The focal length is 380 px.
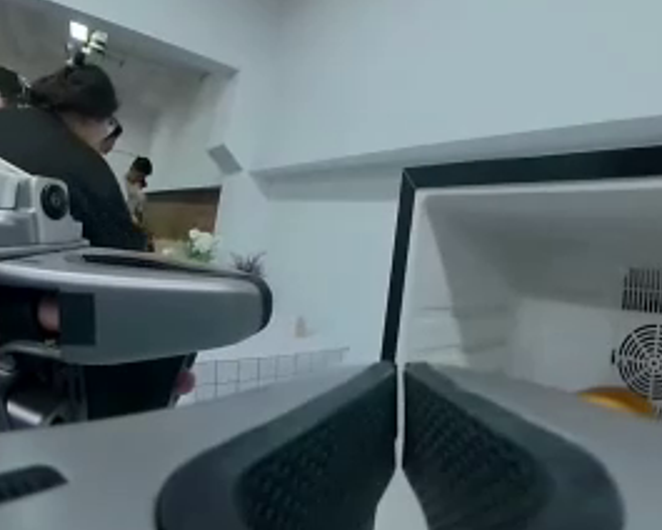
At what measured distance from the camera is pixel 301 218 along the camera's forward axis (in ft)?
5.850

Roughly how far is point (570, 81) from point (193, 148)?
300.0 centimetres

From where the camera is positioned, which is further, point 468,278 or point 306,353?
point 306,353

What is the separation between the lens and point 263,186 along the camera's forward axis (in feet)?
7.080

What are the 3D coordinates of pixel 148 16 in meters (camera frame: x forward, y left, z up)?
(1.760, 1.079, 1.320)

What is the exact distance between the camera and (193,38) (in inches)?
75.69

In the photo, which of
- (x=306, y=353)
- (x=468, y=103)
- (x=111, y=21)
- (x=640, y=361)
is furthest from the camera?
(x=111, y=21)

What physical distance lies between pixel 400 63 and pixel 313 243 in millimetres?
844

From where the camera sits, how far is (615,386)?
13.44 inches

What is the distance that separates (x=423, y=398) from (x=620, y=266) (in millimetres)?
378

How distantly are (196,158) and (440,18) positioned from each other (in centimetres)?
243.9

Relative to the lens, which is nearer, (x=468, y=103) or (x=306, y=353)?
(x=468, y=103)

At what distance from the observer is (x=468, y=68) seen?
96.5cm

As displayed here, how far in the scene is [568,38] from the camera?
0.705 meters

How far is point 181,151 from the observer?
11.042 ft

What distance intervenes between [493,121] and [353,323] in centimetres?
86.7

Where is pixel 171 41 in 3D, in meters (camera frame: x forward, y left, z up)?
(1.857, 0.953, 1.211)

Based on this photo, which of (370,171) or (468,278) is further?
(370,171)

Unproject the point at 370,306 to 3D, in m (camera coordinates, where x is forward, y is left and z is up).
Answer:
(1.344, -0.138, -0.147)

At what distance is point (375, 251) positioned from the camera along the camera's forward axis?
4.406 feet

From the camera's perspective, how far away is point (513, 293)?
0.449 m

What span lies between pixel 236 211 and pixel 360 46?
1.205 metres

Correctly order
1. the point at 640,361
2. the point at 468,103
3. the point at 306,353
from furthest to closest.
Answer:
the point at 306,353
the point at 468,103
the point at 640,361
